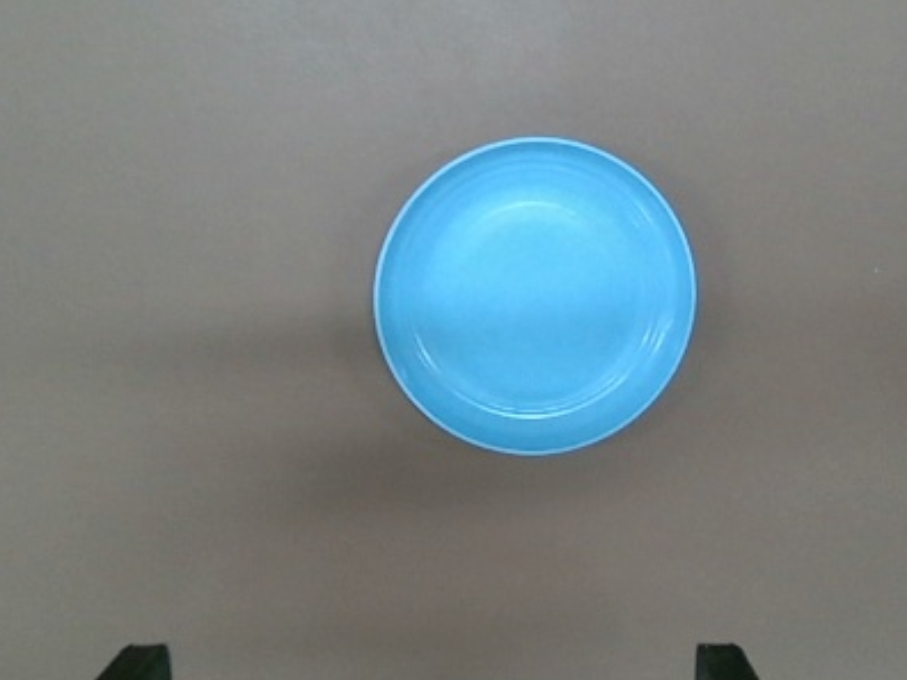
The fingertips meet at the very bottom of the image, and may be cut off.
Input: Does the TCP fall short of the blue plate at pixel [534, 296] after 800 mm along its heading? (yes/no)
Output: no
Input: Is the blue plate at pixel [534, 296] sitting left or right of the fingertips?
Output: right
